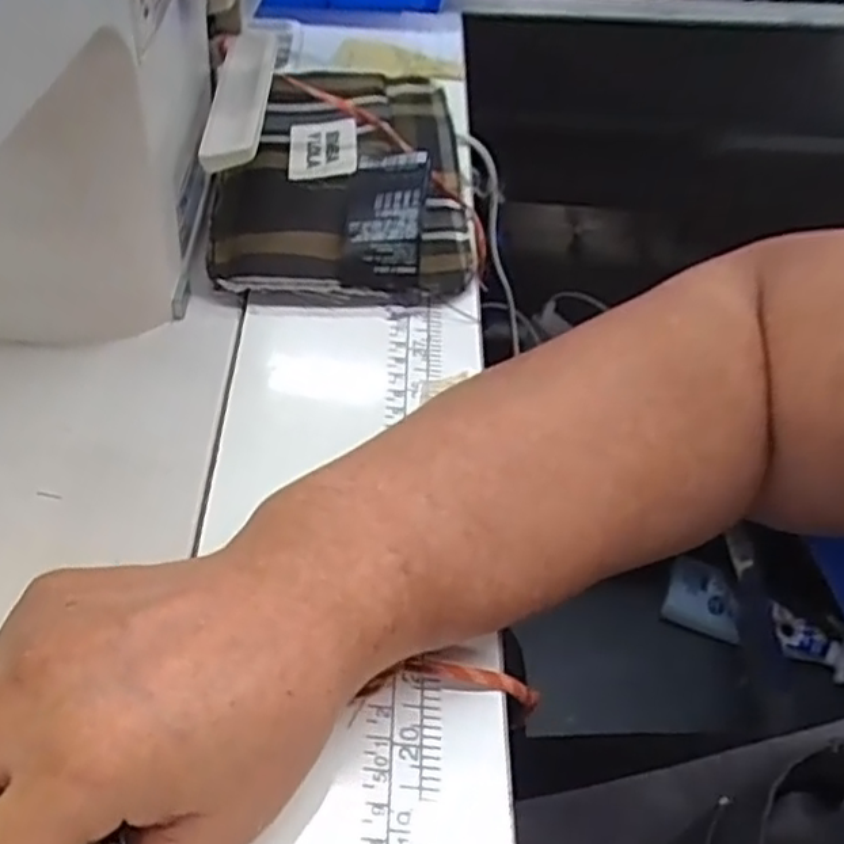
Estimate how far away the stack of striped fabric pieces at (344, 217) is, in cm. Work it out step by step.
Edges: (209, 217), (471, 219)
Actual size: about 13.8 cm
Size in pixels = sqrt((471 - 209)^2 + (219 - 217)^2) = 262 px
Focal length: about 840 px
Distance = focal length * actual size / size in pixels = 840 * 13.8 / 262 = 44.2 cm
